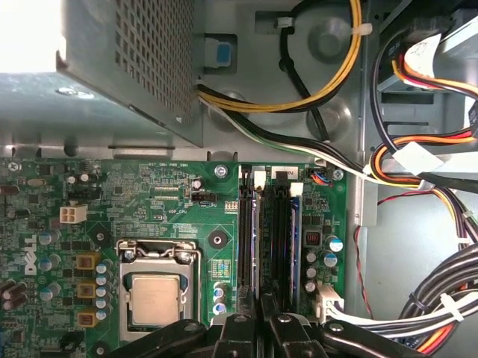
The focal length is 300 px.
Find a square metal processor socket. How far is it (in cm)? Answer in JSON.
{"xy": [153, 299], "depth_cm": 18.3}
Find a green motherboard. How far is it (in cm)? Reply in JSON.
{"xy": [165, 197], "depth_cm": 18.7}
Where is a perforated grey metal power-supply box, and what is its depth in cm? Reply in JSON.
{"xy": [128, 83], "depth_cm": 7.0}
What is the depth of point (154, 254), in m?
0.18
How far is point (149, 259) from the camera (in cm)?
18.3
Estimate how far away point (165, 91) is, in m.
0.10
